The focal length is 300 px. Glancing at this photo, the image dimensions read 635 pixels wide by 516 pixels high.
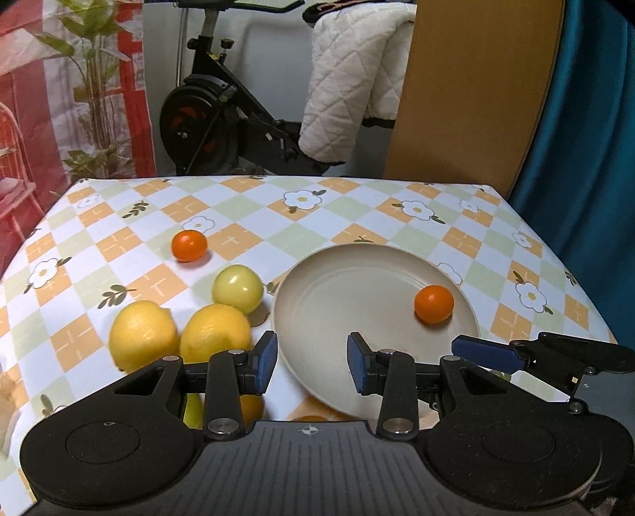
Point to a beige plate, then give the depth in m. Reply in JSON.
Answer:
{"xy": [356, 278], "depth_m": 0.310}

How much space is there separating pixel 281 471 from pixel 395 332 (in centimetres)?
23.7

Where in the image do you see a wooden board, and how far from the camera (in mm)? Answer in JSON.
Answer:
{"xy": [468, 95], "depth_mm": 472}

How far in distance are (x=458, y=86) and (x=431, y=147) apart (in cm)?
15.9

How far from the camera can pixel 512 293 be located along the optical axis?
320 millimetres

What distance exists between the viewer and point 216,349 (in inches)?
7.64

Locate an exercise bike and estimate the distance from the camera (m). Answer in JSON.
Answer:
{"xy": [221, 119], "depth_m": 1.038}

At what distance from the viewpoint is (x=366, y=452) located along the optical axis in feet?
0.171

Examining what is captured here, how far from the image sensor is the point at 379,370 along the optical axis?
4.05 inches

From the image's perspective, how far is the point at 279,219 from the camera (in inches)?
15.26

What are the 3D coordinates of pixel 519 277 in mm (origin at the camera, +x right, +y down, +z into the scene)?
(295, 12, 343)

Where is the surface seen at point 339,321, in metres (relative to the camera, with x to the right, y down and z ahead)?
(0.027, 0.049, 0.272)

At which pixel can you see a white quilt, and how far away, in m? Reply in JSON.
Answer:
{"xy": [353, 87], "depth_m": 0.655}

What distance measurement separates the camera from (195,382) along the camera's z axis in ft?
0.308

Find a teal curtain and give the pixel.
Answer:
[595, 119]

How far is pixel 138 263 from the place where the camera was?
0.307 metres

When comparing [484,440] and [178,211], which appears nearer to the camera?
[484,440]

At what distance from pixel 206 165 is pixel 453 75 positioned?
108.3 cm

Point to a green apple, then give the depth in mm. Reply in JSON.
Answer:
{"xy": [238, 288], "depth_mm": 248}

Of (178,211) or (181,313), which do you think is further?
(178,211)

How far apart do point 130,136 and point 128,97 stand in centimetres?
14.5

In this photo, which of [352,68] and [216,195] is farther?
[352,68]

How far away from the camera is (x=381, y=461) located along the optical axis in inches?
1.92
